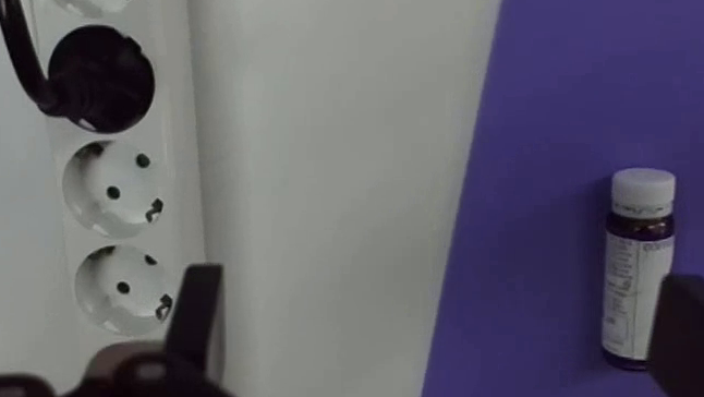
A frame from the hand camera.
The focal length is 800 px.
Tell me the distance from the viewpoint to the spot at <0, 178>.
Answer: Depth: 0.35 meters.
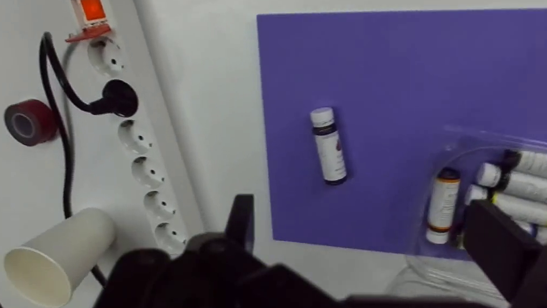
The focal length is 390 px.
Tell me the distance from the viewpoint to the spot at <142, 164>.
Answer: Depth: 0.46 meters.
